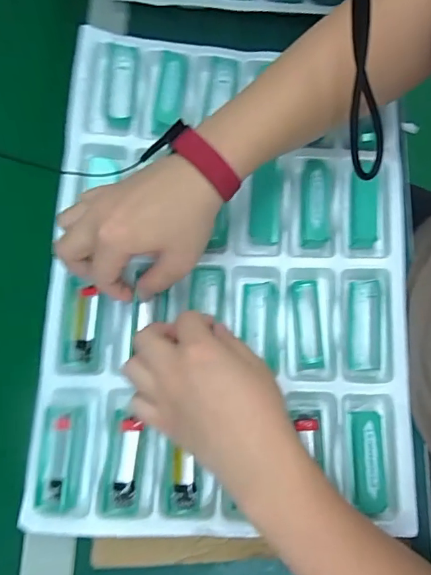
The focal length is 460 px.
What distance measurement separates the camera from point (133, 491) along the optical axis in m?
0.381

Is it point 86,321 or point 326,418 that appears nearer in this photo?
point 326,418

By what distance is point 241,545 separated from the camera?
35.9 centimetres

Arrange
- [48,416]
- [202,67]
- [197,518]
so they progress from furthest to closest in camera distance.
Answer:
[202,67] > [48,416] > [197,518]

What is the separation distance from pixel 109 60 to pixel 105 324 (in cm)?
27.2

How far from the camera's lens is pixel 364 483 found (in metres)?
0.353

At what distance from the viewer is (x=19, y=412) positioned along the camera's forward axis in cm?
57.5

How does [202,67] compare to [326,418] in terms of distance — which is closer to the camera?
[326,418]

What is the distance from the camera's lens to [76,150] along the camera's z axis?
0.457 m

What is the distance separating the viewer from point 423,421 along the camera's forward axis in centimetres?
38.9

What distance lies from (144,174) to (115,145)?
11.0 cm

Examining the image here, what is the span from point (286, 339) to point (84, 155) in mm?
259

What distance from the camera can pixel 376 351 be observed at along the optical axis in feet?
1.269

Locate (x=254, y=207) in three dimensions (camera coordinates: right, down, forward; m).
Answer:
(0.043, -0.080, 0.461)

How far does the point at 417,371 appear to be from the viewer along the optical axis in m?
0.393

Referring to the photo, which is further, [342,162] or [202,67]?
[202,67]

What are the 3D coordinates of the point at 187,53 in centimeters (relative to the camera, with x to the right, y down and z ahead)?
(-2.4, -23.8, 48.0)

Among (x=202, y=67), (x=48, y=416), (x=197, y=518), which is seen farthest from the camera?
(x=202, y=67)

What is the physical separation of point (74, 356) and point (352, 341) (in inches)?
9.59

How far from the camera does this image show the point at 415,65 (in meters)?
0.380

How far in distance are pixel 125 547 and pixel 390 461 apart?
226 mm

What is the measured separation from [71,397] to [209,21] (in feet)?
1.363

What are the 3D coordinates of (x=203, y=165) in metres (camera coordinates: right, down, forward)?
(-0.006, -0.089, 0.341)
